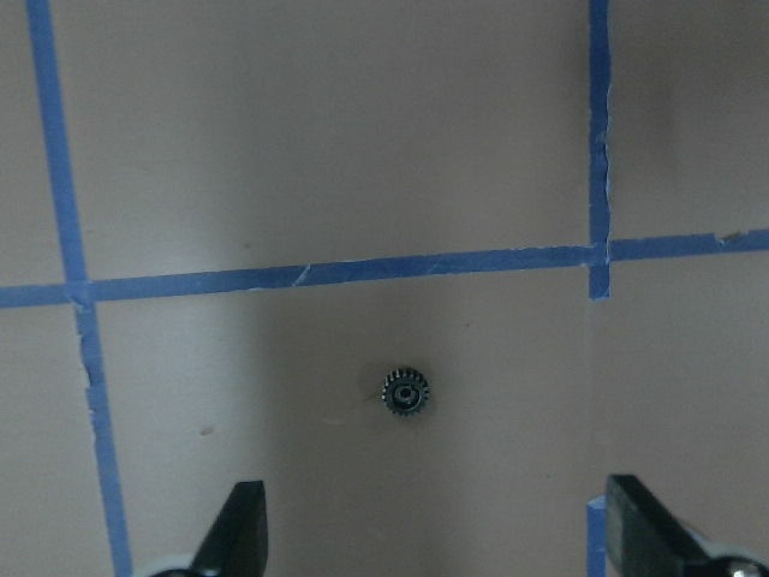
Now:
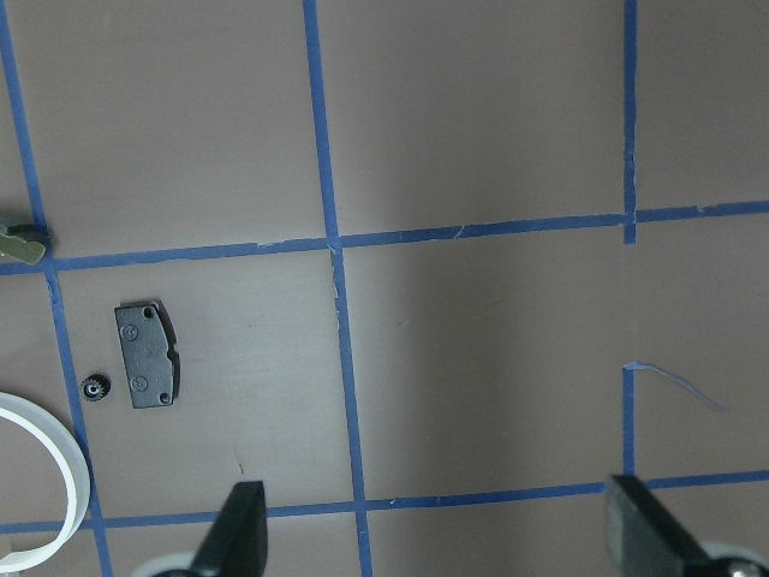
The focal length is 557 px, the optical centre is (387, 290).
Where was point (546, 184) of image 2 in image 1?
[452, 193]
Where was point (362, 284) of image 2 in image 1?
[133, 365]
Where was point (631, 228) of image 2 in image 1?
[601, 271]
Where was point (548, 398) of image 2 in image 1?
[464, 556]
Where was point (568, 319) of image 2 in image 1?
[496, 425]
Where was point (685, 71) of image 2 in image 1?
out of view
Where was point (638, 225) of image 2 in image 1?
[614, 265]
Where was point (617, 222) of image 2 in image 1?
[577, 261]
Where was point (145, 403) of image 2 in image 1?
out of view
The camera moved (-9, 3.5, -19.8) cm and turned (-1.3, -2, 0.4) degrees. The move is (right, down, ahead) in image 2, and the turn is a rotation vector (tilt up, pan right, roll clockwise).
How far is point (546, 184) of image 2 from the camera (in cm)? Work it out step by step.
Match in image 1: (452, 193)
Lens distortion: small
With the camera's turn undone = (452, 193) rotated by (1.3, 2, -0.4) degrees = (471, 179)
Disparity in x = 471 - 546 = -75 px
Pixels from centre = 471 - 387 = 84 px
Depth = (focal length × move right - pixels from centre × move ahead) / disparity = (557 × (-9) - 84 × (-19.8)) / (-75) = (-5013 - (-1663.2)) / (-75) = -3349.8 / (-75) = 44.7 cm
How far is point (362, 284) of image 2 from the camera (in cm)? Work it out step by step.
Match in image 1: (133, 365)
Lens distortion: small
With the camera's turn undone = (133, 365) rotated by (1.3, 2, -0.4) degrees = (157, 353)
Disparity in x = 157 - 362 = -205 px
Pixels from centre = 157 - 387 = -230 px
Depth = (focal length × move right - pixels from centre × move ahead) / disparity = (557 × (-9) - (-230) × (-19.8)) / (-205) = (-5013 - 4554) / (-205) = -9567 / (-205) = 46.7 cm
